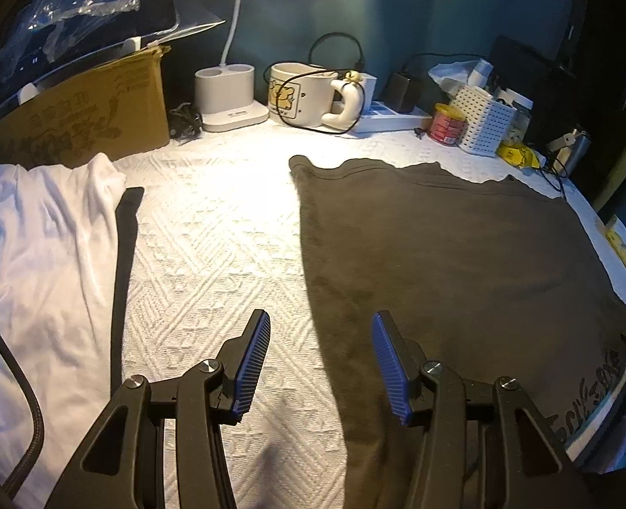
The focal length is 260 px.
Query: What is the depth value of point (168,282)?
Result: about 169 millimetres
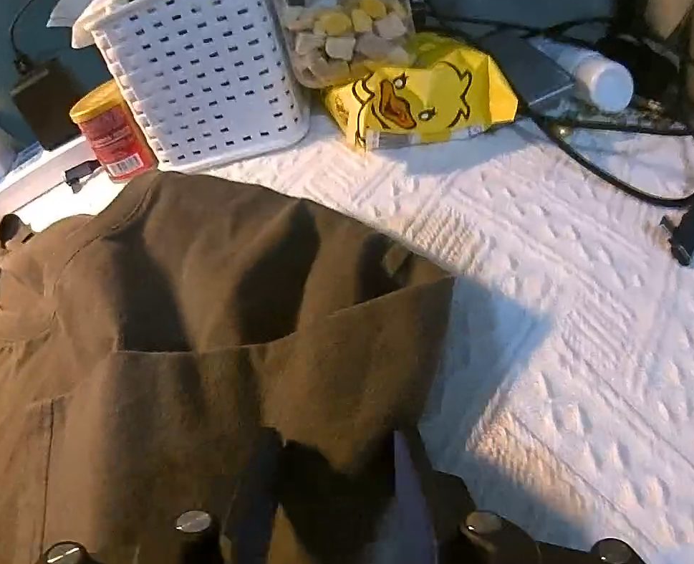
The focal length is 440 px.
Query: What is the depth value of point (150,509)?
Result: about 112 millimetres
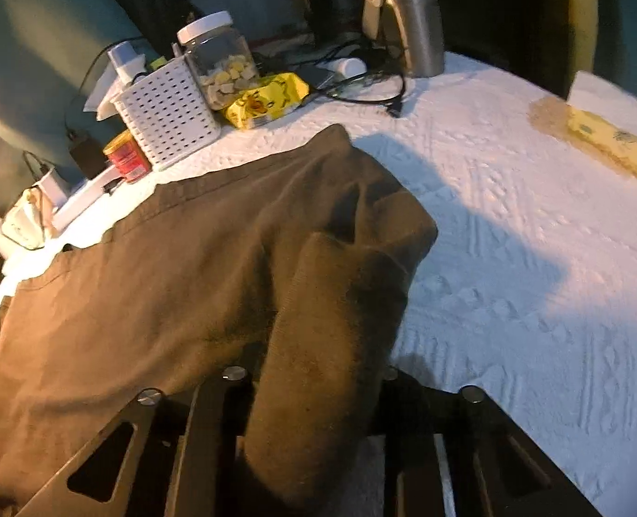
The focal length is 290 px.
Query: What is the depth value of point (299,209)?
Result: about 164 millimetres
